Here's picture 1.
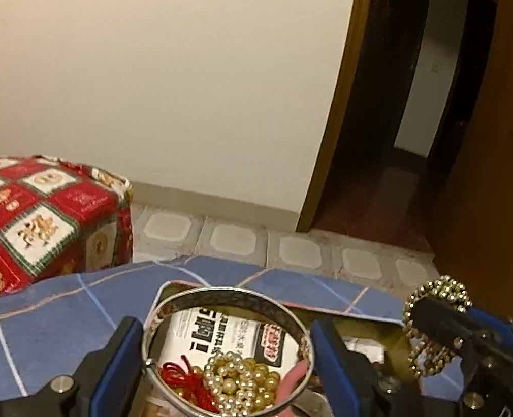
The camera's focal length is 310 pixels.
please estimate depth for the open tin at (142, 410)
Roughly 163 mm
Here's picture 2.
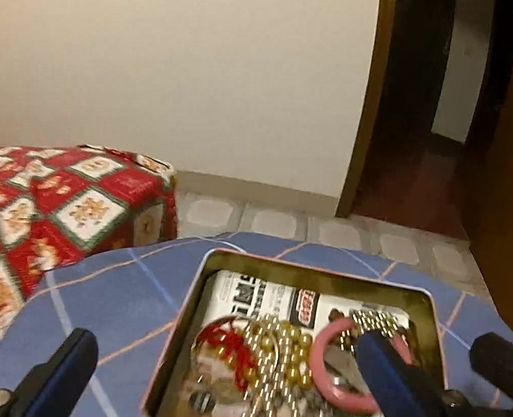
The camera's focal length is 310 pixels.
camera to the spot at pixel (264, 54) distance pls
Roughly 1100 mm
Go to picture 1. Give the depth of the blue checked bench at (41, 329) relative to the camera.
Roughly 189 mm
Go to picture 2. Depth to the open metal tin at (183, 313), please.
Roughly 199 mm
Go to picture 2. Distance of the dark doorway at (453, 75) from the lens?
Roughly 2278 mm
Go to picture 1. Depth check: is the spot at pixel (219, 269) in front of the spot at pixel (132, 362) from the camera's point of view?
No
